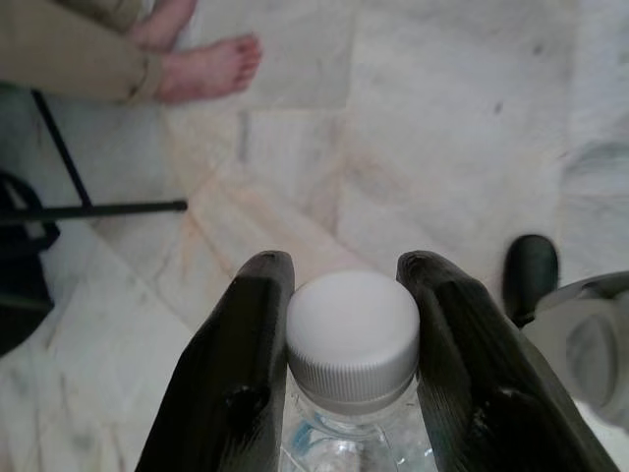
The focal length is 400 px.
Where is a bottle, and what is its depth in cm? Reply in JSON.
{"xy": [352, 340], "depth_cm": 7.3}
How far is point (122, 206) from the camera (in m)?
0.685
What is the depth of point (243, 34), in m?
0.752
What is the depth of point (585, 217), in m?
0.559
